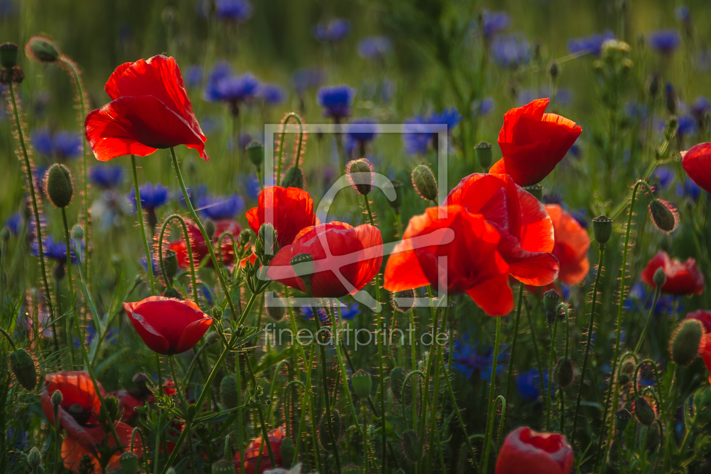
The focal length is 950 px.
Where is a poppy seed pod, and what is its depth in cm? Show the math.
Pixel: (687, 342)
Edge pixels: (679, 364), (695, 319)
Span in pixels = √((695 − 679)² + (364 − 319)²) = 48 px
True span ≈ 2.1 cm
Distance = focal length × true span ÷ span in pixels = 950 × 2.1 ÷ 48 = 41.6 cm
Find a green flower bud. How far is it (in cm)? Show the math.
Pixel: (59, 185)
Edge pixels: (55, 163), (62, 207)
Span in pixels = √((62 − 55)² + (207 − 163)²) = 45 px
True span ≈ 2.1 cm
Distance = focal length × true span ÷ span in pixels = 950 × 2.1 ÷ 45 = 44.3 cm
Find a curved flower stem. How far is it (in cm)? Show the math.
Pixel: (37, 213)
Edge pixels: (11, 81), (58, 350)
Span in pixels = √((58 − 11)² + (350 − 81)²) = 273 px
True span ≈ 14.5 cm
Distance = focal length × true span ÷ span in pixels = 950 × 14.5 ÷ 273 = 50.5 cm
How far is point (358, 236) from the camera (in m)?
0.389
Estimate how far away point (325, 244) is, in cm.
38.3
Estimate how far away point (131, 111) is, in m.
0.397
